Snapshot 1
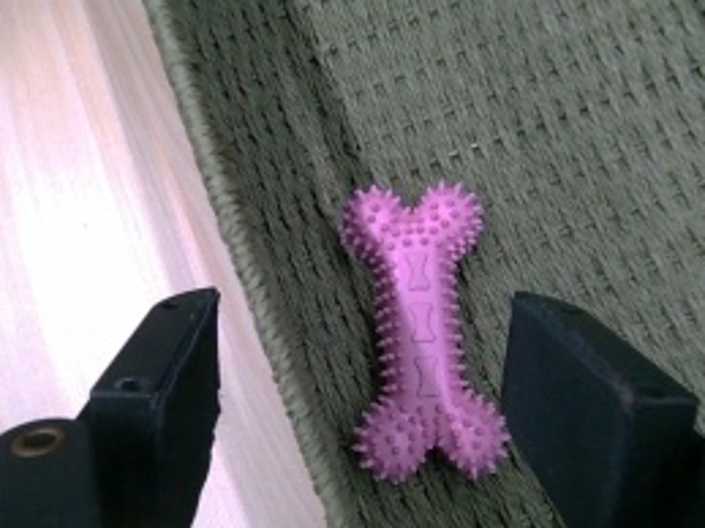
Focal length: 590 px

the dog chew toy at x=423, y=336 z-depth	23 cm
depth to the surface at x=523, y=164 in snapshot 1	27 cm
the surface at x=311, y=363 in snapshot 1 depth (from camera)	25 cm
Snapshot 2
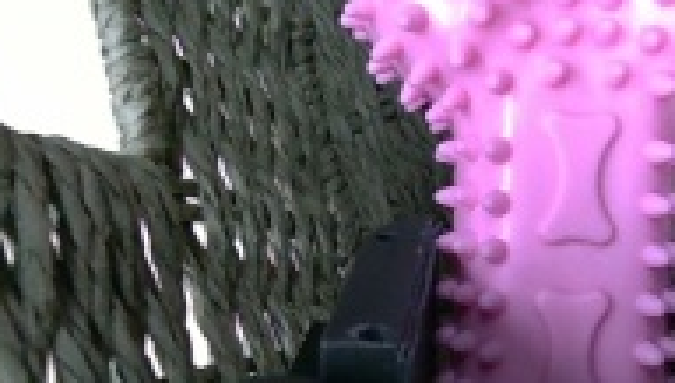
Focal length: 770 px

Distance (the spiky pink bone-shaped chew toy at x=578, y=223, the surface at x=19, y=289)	6 cm
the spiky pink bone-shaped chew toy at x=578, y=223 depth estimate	8 cm
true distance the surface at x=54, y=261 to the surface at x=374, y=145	9 cm
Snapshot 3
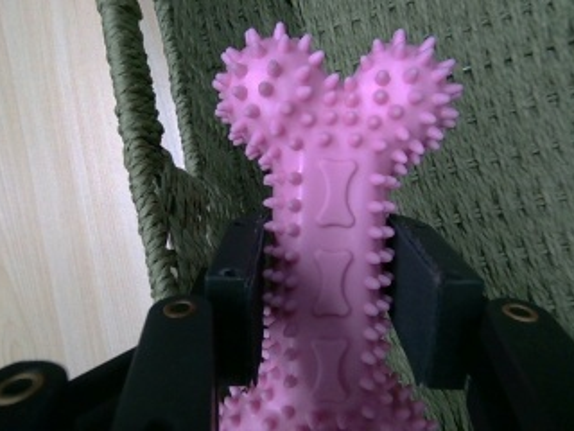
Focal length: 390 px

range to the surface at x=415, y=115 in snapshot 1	28 cm
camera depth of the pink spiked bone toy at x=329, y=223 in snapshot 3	8 cm
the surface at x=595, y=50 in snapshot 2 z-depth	8 cm
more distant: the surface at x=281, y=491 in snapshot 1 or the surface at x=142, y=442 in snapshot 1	the surface at x=281, y=491 in snapshot 1
